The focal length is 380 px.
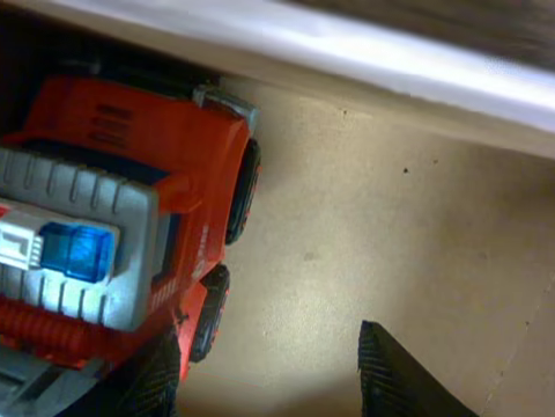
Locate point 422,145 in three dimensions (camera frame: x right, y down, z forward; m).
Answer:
(0.049, -0.022, 0.130)

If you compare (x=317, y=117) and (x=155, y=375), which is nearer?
(x=155, y=375)

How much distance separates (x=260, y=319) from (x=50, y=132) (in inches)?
3.96

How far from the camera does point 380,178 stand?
134 millimetres

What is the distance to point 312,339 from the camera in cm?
15.2

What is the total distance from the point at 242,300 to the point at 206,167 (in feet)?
0.243

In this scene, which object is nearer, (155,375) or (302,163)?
(155,375)

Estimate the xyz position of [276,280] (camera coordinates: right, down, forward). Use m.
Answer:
(0.000, 0.028, 0.145)

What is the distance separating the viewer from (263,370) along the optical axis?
0.156 m

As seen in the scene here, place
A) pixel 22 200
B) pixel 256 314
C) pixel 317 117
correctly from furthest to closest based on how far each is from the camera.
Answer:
pixel 256 314
pixel 317 117
pixel 22 200

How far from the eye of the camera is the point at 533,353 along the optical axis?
153 millimetres

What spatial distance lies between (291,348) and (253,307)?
0.024 metres

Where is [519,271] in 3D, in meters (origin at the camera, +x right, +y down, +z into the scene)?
(0.090, 0.024, 0.144)

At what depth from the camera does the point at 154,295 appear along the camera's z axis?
8.0 cm

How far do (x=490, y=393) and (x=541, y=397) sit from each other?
0.021 metres

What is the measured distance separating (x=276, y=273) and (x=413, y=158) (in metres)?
0.065

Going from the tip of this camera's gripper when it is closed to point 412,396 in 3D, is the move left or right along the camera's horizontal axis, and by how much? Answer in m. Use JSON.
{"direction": "right", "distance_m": 0.027}

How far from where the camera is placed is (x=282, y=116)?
0.419ft

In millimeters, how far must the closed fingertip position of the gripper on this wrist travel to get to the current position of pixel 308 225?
54

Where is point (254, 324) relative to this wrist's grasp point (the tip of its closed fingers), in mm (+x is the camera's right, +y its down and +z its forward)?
(-4, 12, 55)

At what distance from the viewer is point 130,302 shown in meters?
0.073

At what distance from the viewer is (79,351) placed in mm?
78

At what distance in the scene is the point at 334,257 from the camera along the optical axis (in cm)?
14.2

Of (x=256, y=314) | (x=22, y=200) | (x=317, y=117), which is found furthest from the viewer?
(x=256, y=314)

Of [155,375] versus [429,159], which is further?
[429,159]

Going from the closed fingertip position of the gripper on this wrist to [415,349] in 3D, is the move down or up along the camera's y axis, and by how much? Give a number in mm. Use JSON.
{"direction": "down", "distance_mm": 22}

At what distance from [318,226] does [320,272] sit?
0.061 ft
